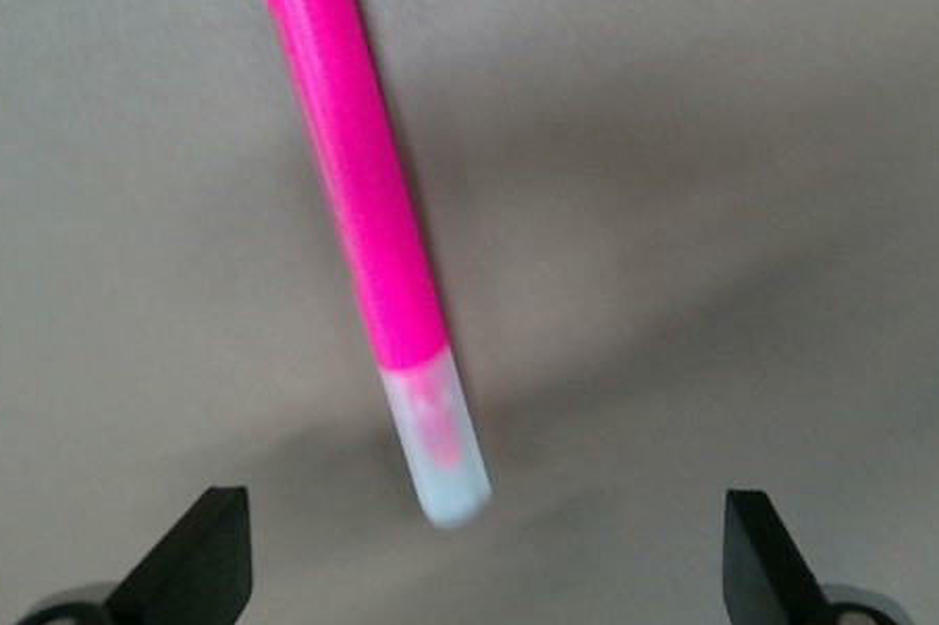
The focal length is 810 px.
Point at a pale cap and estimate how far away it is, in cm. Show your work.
Position in the image: (437, 455)
Opposite edges: (404, 451), (474, 431)
Apparent size = √((474 - 404)² + (451 - 431)²) = 73 px
Actual size ≈ 1.5 cm
Distance from the camera = focal length × actual size / apparent size = 810 × 1.5 / 73 = 16.6 cm
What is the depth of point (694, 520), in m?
0.18
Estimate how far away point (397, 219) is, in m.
0.16
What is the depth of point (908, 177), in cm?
16.2
